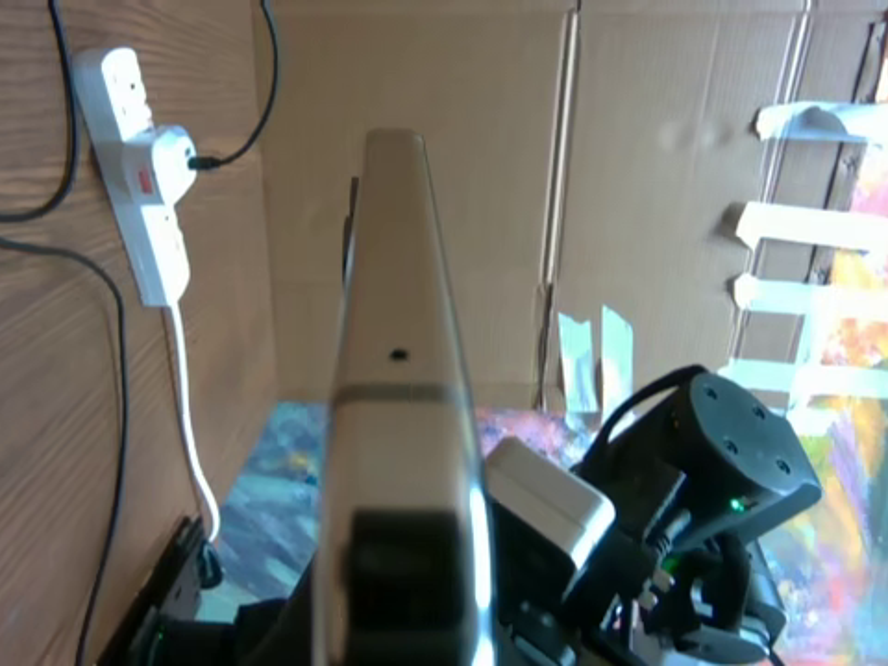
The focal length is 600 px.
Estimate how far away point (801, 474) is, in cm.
23.9
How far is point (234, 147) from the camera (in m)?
0.750
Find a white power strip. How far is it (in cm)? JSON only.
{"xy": [143, 150], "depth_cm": 43.0}
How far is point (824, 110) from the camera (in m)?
0.818
